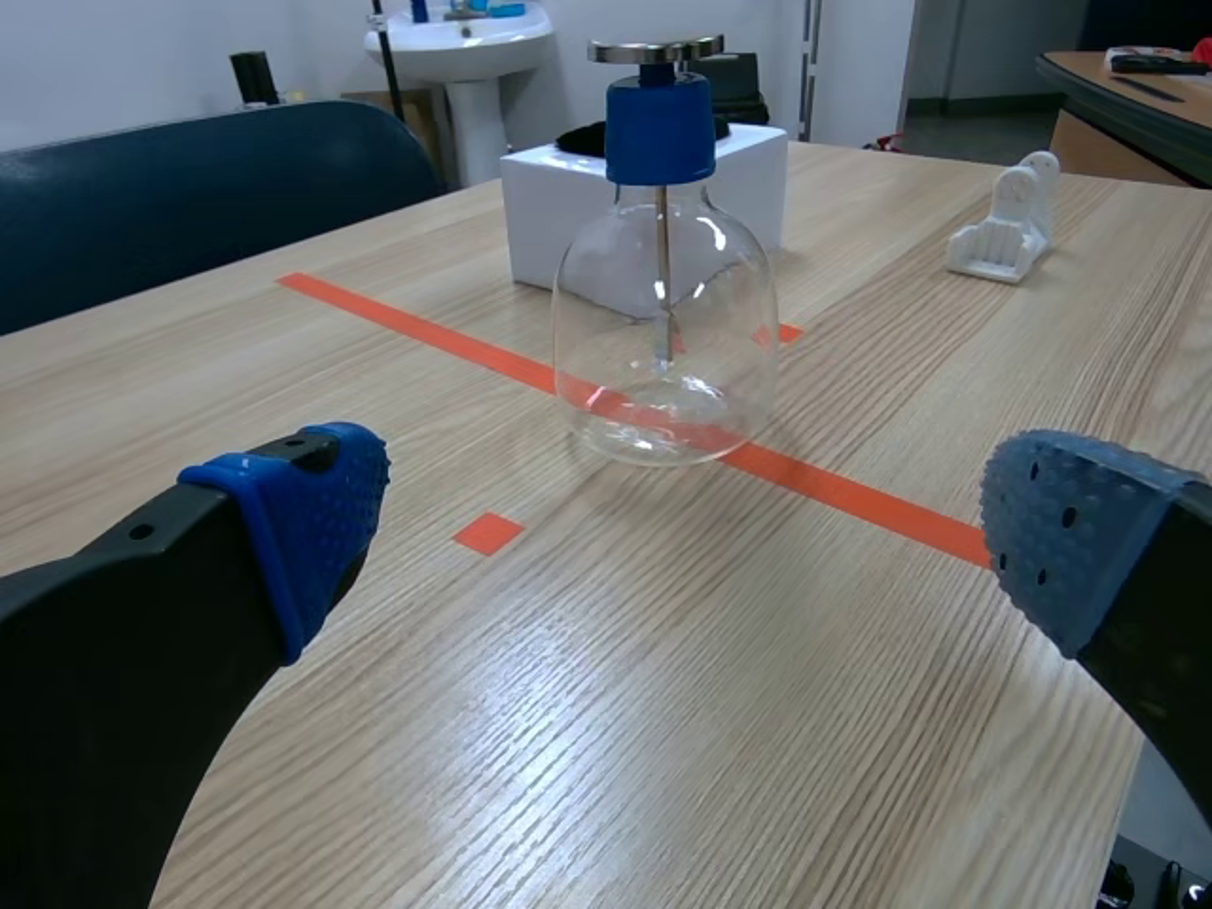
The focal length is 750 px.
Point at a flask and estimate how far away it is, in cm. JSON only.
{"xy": [663, 313], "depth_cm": 27.4}
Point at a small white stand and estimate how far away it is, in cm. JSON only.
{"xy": [1012, 224], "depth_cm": 45.3}
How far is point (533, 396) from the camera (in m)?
0.366
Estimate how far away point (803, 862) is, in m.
0.175
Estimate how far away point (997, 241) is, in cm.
46.2
